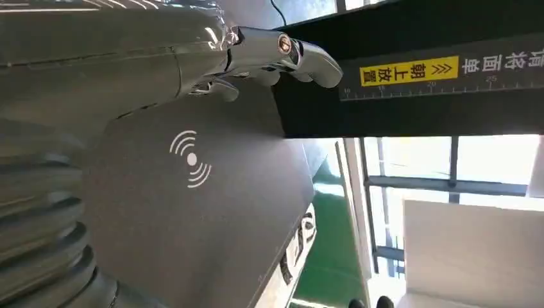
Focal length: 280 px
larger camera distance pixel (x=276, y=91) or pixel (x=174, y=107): pixel (x=276, y=91)
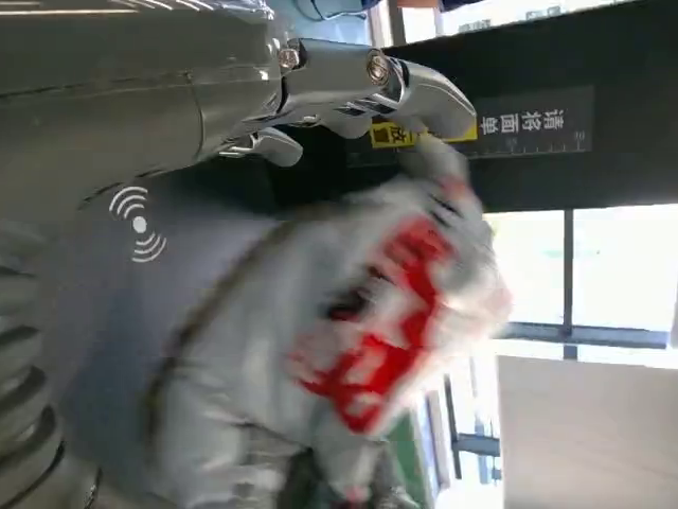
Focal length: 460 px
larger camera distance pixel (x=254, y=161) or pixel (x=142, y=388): pixel (x=254, y=161)
